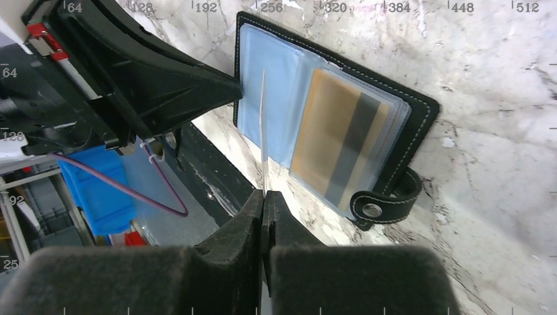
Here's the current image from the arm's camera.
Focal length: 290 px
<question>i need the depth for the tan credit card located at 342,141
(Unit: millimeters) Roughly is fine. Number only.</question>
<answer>179</answer>
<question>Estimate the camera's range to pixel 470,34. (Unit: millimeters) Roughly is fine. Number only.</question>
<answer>122</answer>
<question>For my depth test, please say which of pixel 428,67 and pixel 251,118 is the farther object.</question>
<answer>pixel 251,118</answer>
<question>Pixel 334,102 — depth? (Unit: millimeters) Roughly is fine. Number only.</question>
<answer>174</answer>
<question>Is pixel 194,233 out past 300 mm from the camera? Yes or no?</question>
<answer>yes</answer>
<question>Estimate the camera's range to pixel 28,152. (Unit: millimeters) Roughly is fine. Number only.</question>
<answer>328</answer>
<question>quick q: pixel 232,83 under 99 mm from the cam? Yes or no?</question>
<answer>no</answer>
